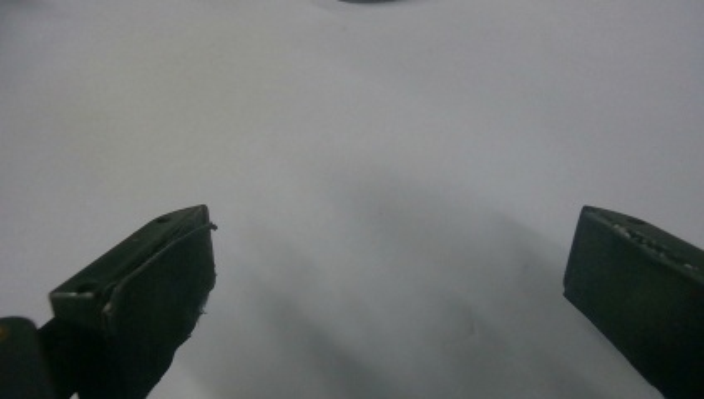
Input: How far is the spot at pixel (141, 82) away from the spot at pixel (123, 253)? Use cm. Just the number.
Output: 19.1
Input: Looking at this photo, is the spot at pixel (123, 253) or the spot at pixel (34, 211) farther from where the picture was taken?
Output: spot at pixel (34, 211)
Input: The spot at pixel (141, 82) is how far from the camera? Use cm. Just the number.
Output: 21.7
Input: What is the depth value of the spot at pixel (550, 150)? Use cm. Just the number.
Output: 15.6
